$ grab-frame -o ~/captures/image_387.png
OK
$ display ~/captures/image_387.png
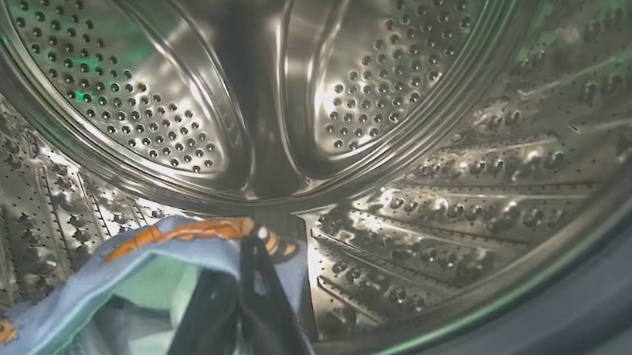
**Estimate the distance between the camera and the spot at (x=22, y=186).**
29.1cm.

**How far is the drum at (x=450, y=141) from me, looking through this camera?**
37.8cm.

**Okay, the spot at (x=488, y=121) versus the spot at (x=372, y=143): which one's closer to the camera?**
The spot at (x=488, y=121).

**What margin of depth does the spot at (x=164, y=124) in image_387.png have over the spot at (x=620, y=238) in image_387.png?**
25.1cm.

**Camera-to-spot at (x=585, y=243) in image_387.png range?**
14.4cm.

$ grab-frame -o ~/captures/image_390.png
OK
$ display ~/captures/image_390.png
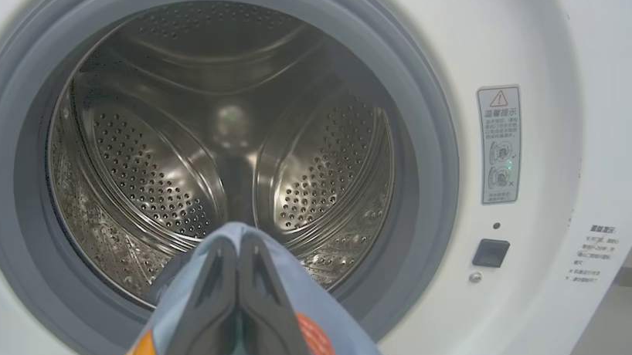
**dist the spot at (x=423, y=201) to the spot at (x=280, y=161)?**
33.1cm.

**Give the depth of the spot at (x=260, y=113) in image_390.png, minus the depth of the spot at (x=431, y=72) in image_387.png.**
15.3cm.

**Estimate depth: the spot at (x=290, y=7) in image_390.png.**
20.8cm.

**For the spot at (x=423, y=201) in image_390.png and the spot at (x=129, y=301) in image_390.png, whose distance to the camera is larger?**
The spot at (x=129, y=301) in image_390.png.

